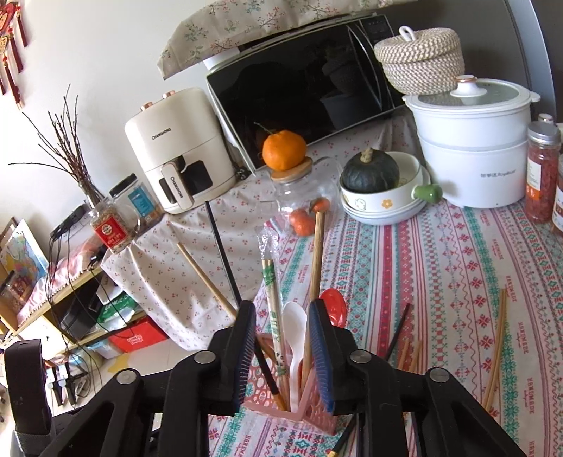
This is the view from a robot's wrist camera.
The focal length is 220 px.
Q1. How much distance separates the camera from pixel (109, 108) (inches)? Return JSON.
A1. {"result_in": 26.8}

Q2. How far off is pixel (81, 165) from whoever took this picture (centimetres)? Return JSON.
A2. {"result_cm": 69.1}

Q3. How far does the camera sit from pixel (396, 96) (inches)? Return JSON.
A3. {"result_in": 21.0}

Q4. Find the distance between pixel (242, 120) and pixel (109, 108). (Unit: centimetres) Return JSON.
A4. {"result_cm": 58.2}

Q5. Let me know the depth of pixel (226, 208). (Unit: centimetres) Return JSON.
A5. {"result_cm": 65.4}

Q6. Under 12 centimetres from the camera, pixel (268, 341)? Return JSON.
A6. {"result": false}

